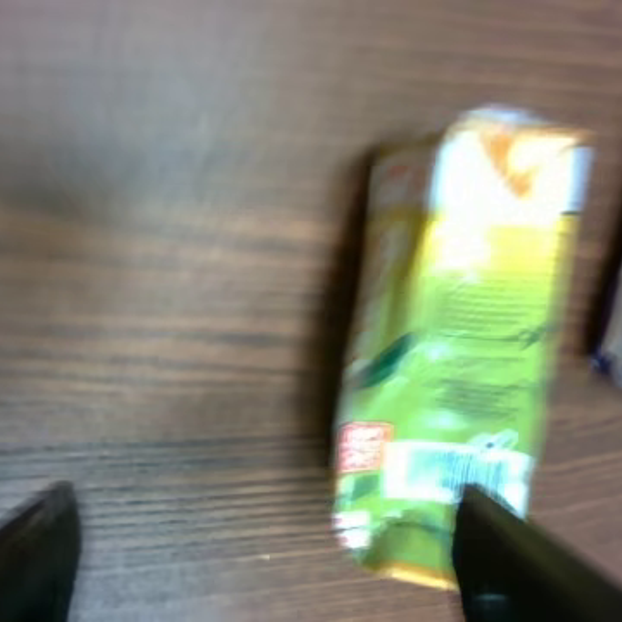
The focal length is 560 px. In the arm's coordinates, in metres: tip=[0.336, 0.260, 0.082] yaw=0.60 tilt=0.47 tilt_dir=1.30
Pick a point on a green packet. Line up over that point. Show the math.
Green packet: at (474, 189)
Spot straight below the gripper: (167, 386)
Error right in the picture ~ 0.068 m
Error up in the picture ~ 0.059 m
Picture right, in the arm's axes = (cos(yaw), sin(yaw)) = (cos(0.60), sin(0.60)) = (0.825, 0.565)
Picture up, in the arm's axes = (-sin(yaw), cos(yaw)) = (-0.565, 0.825)
Move = error right * picture right + error up * picture up = 0.068 * (0.825, 0.565) + 0.059 * (-0.565, 0.825) = (0.023, 0.087) m
Target = tip + move = (0.336, 0.260) + (0.023, 0.087) = (0.359, 0.347) m
Distance to move = sqrt(0.023**2 + 0.087**2) = 0.090 m
Lined up to begin with (within 0.02 m)? 0.090 >= 0.02, so no
